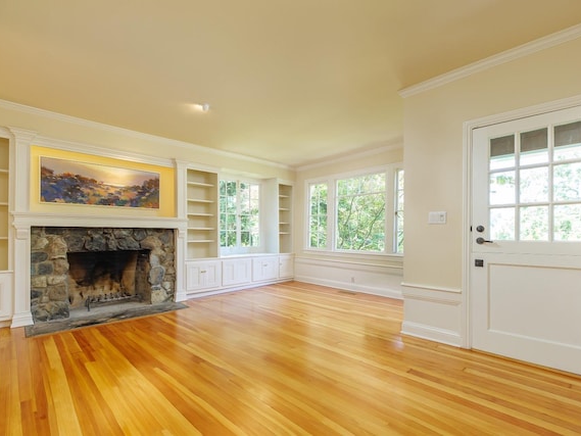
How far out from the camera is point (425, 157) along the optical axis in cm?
318

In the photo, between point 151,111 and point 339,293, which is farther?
point 339,293

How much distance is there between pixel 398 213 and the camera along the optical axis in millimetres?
5337

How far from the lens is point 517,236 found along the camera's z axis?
2.60 m

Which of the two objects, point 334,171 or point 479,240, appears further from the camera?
point 334,171

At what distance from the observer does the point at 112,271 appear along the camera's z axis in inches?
199

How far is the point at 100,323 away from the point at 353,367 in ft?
10.6

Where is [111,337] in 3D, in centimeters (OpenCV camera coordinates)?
(-197, 132, 334)

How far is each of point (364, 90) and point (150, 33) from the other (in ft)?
7.02

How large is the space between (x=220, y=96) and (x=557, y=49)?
10.6ft

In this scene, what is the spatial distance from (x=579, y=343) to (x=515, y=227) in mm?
1000

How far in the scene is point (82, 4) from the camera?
2105mm

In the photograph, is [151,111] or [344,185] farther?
[344,185]

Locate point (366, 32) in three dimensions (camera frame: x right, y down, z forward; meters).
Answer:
(0.60, -1.47, 2.33)

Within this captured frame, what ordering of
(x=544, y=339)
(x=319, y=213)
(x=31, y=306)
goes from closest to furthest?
(x=544, y=339) → (x=31, y=306) → (x=319, y=213)

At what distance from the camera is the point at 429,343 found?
299cm

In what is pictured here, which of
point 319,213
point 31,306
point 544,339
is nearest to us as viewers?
point 544,339

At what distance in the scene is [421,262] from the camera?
3179 mm

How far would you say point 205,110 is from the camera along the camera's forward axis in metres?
3.84

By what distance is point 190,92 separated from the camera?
11.2ft

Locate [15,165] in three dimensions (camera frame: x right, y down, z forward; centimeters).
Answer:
(-336, -64, 375)

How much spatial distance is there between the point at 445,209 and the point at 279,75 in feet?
7.18

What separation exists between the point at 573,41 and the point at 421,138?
4.40 feet
